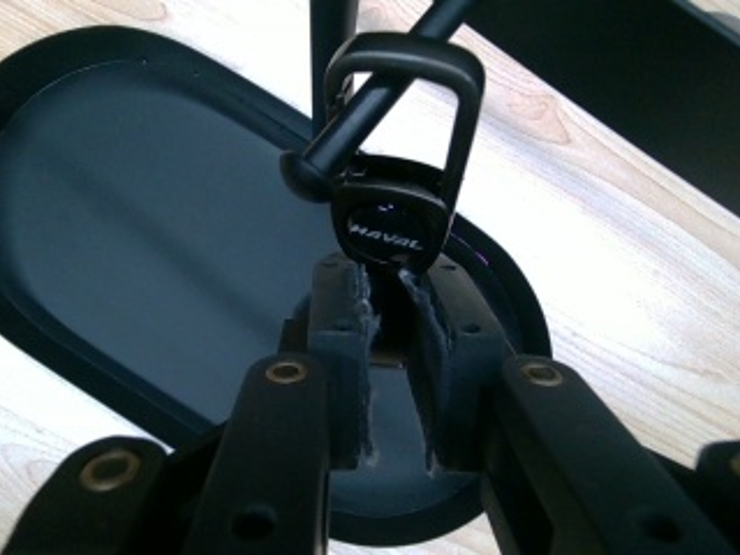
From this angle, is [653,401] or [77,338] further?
[653,401]

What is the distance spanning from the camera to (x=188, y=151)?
9.74 inches

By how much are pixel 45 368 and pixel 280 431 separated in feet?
0.752

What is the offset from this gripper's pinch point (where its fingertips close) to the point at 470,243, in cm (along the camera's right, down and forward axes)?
(4.6, -2.3, 13.9)

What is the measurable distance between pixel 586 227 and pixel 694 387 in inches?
3.94

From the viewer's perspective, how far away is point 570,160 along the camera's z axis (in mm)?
273

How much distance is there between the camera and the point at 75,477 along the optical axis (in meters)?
0.054

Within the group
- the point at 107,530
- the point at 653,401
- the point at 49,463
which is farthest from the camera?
the point at 653,401

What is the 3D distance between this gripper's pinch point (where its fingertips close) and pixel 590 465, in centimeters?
6.2

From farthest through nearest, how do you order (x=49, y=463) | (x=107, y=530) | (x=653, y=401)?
(x=653, y=401) → (x=49, y=463) → (x=107, y=530)

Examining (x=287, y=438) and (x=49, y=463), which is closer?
(x=287, y=438)

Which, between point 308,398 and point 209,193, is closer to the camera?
point 308,398

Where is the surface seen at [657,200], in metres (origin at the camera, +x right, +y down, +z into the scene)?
(0.154, -0.042, 0.276)

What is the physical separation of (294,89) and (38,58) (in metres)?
0.120

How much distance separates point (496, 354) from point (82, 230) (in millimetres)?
232

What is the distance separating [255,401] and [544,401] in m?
0.038

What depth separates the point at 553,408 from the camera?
6.6cm

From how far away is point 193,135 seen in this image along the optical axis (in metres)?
0.248

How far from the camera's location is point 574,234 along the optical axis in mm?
269

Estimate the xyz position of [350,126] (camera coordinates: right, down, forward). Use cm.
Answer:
(-0.3, -2.2, 7.4)

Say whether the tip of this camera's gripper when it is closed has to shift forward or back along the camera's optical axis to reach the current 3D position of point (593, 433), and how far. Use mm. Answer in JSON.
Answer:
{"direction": "back", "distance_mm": 51}

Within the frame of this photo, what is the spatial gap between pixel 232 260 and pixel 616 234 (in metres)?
0.200

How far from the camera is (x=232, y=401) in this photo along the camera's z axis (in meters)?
0.242

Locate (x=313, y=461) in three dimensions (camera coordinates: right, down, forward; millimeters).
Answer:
(-6, 21, 56)

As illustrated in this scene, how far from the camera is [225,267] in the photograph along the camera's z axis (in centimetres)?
24.6

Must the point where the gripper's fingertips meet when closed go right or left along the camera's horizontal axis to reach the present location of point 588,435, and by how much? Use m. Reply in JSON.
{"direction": "right", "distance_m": 0.023}

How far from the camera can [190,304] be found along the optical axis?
24.3cm
